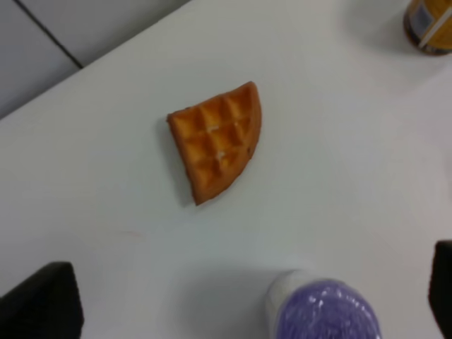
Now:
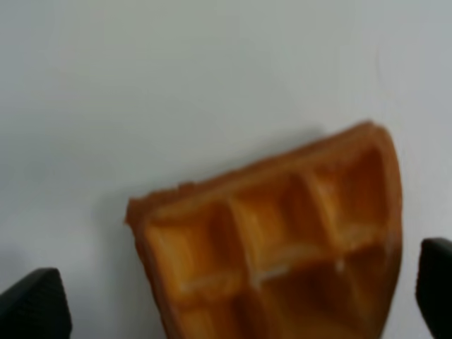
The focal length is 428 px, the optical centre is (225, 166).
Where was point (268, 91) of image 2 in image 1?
[208, 96]
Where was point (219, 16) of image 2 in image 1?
[186, 68]
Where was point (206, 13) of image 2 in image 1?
[181, 67]
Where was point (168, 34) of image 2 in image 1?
[166, 77]
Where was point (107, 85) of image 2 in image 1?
[143, 99]
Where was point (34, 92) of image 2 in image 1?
[114, 105]
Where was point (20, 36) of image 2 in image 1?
[106, 83]
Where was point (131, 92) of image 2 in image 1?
[153, 101]
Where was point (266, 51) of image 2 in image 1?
[207, 80]
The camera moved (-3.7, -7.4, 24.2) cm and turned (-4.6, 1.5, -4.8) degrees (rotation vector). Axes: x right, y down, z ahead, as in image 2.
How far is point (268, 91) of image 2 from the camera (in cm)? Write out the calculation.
In image 1: (208, 96)
Lens distortion: small
Corrected for the turn = (208, 96) rotated by (4.6, -1.5, 4.8) degrees = (204, 58)
Disparity in x = 204 - 268 = -64 px
Pixels from centre = 204 - 225 = -21 px
Depth = (focal length * move right - pixels from centre * move ahead) / disparity = (428 * (-3.7) - (-21) * 24.2) / (-64) = (-1583.6 - (-508.2)) / (-64) = -1075.4 / (-64) = 16.8 cm
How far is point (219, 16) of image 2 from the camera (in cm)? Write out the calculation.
In image 1: (186, 68)
Lens distortion: small
Corrected for the turn = (186, 68) rotated by (4.6, -1.5, 4.8) degrees = (184, 27)
Disparity in x = 184 - 219 = -35 px
Pixels from centre = 184 - 225 = -41 px
Depth = (focal length * move right - pixels from centre * move ahead) / disparity = (428 * (-3.7) - (-41) * 24.2) / (-35) = (-1583.6 - (-992.2)) / (-35) = -591.4 / (-35) = 16.9 cm
